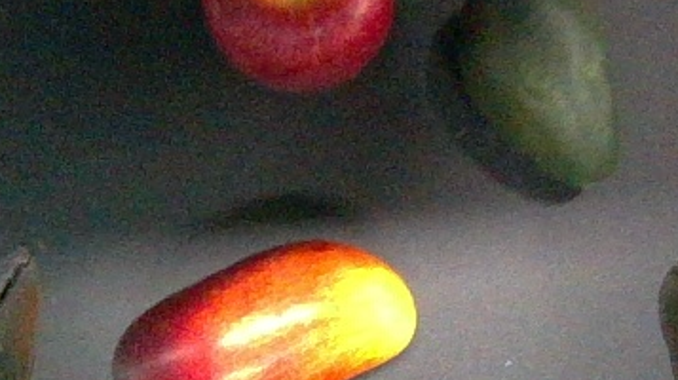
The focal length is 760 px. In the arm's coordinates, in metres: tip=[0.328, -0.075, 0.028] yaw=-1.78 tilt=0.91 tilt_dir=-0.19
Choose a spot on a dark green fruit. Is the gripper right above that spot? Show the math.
Dark green fruit: at (532, 78)
Where the gripper would land: (318, 370)
Offset right in the image ≈ 0.087 m
Offset up in the image ≈ 0.112 m
Image right, in the arm's axes = (cos(yaw), sin(yaw)) = (cos(-1.78), sin(-1.78)) = (-0.208, -0.978)
Image up, in the arm's axes = (-sin(yaw), cos(yaw)) = (0.978, -0.208)
Move = offset right * image right + offset up * image up = 0.087 * (-0.208, -0.978) + 0.112 * (0.978, -0.208) = (0.091, -0.108) m
Goal = tip + move = (0.328, -0.075) + (0.091, -0.108) = (0.419, -0.183) m
Length of the move = sqrt(0.091^2 + (-0.108)^2) = 0.141 m
Lined up (within 0.02 m)? 0.141 >= 0.02, so no
